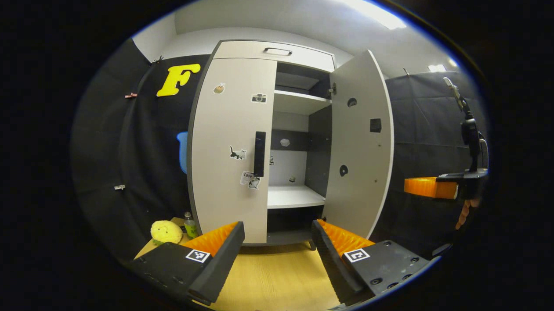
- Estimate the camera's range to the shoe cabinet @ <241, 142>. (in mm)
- 416 millimetres.
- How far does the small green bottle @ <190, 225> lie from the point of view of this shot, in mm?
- 488 millimetres.
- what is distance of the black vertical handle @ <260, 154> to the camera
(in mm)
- 395 millimetres.
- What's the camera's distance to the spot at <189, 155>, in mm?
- 389 millimetres.
